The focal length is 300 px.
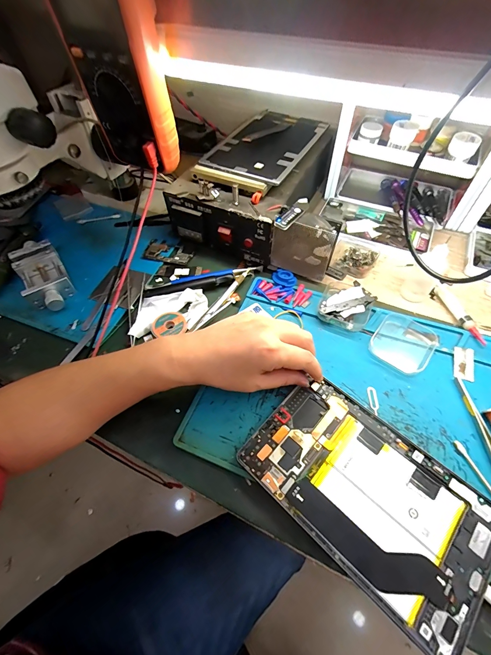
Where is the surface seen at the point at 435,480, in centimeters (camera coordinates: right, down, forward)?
(17.4, 14.0, 27.0)

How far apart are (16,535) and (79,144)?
1086 millimetres

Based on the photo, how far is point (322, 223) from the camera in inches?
14.39

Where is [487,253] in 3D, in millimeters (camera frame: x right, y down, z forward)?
(369, -113, 451)

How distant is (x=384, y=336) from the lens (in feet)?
1.188

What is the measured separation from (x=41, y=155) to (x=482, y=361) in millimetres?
562

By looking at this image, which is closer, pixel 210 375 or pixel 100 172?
pixel 210 375

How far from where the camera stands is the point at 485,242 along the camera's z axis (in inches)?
18.07

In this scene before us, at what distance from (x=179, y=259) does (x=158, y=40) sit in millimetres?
244

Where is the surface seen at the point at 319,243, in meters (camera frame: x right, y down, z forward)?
(0.099, -0.112, 0.393)

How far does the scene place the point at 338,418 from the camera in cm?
30.6

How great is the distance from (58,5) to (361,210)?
448mm

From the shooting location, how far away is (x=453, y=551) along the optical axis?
0.241m

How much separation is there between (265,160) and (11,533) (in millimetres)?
1201

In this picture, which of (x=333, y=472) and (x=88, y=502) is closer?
(x=333, y=472)

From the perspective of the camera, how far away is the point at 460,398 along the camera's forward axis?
31.8cm

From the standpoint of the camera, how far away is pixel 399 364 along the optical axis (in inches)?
13.54

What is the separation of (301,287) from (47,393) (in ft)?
1.028

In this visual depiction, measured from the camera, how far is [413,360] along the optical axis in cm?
34.5

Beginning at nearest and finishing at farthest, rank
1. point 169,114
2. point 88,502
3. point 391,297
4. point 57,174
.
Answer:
point 169,114 → point 391,297 → point 57,174 → point 88,502

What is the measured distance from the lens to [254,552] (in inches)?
16.88

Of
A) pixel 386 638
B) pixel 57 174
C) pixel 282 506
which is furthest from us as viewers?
pixel 386 638

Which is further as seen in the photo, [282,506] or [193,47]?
[193,47]
